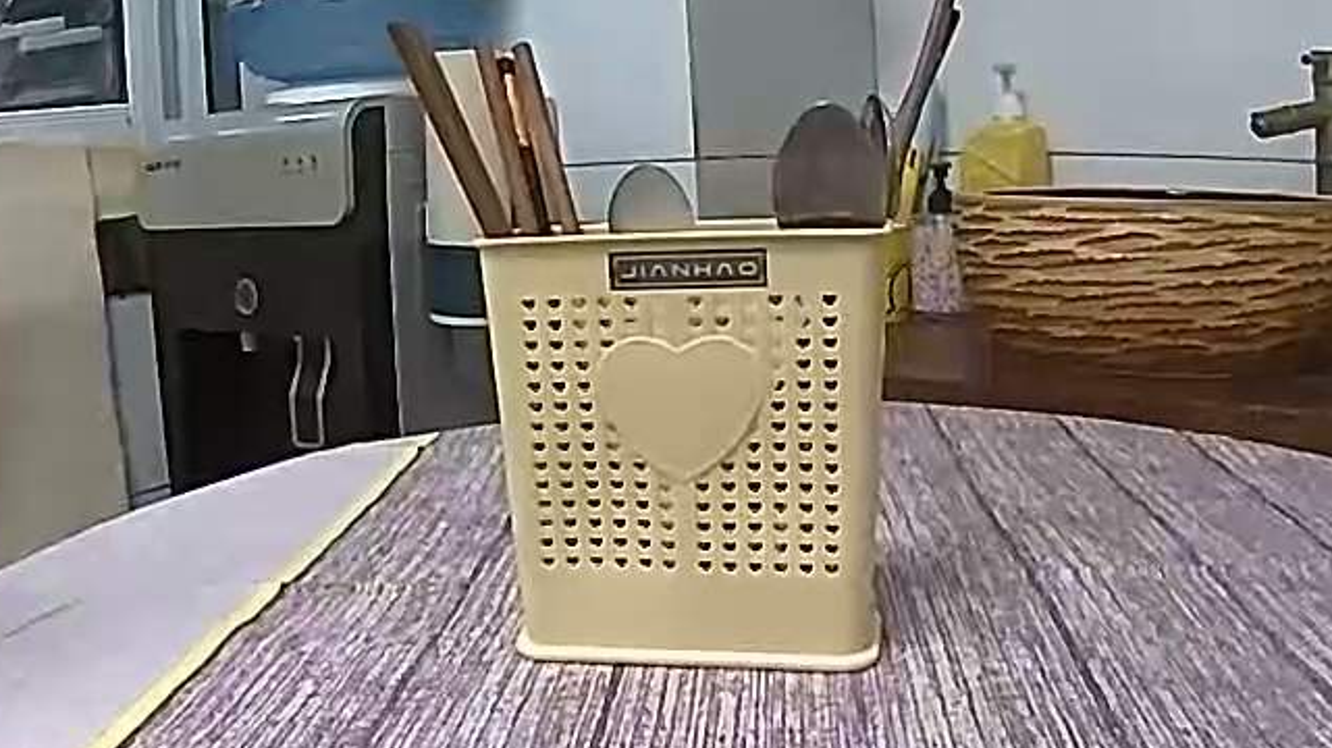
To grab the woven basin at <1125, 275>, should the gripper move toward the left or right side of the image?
right
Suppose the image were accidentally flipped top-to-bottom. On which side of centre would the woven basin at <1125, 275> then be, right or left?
right
